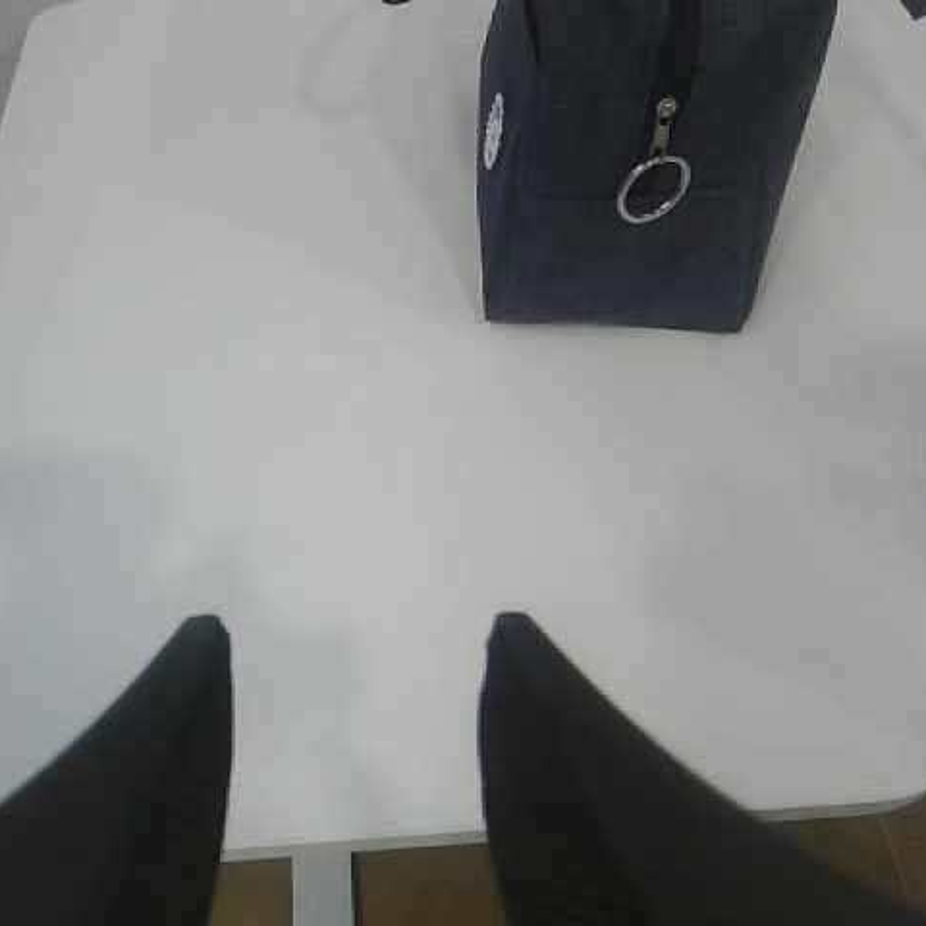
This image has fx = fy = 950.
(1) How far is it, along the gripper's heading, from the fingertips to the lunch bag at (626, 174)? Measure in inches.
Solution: About 11.7 in.
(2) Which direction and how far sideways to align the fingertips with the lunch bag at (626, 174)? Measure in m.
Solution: Just about 0.112 m right.
